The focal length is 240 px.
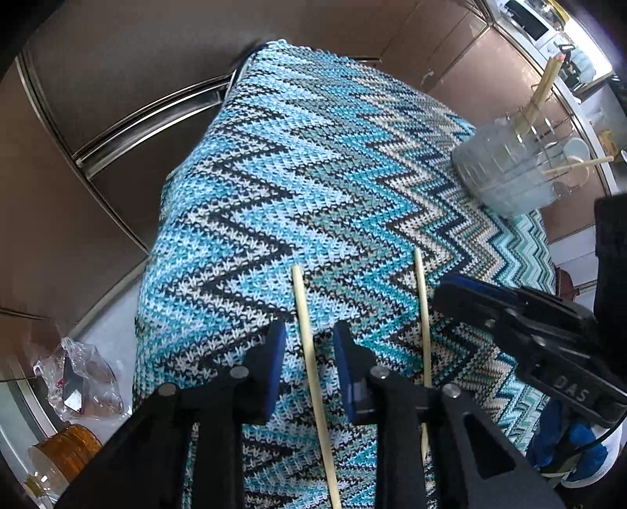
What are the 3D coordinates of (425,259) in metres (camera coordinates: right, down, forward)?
(0.090, -0.003, 0.173)

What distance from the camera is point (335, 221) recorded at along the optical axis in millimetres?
156

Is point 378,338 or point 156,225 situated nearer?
point 378,338

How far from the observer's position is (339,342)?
0.098 meters

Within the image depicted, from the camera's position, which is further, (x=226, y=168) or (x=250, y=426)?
(x=226, y=168)

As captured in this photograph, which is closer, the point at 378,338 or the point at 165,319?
the point at 165,319

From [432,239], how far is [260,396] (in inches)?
6.84

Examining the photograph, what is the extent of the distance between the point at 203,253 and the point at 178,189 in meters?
0.052

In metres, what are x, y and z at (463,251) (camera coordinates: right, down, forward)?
(0.142, -0.012, 0.192)

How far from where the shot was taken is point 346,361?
8.3cm

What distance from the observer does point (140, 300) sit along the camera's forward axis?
0.114 m

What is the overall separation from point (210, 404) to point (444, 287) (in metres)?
0.130

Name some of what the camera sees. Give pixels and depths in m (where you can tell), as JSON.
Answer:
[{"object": "blue zigzag knitted cloth", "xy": [321, 165], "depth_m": 0.165}, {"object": "amber jar", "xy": [66, 450]}, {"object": "clear glass holder", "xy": [498, 176]}, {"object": "plastic bag", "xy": [78, 384]}]

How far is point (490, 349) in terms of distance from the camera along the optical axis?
0.580ft

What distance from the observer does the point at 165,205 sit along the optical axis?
5.50 inches

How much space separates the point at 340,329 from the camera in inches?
4.16

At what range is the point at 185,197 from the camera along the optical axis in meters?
0.131

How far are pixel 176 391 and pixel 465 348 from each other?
208mm
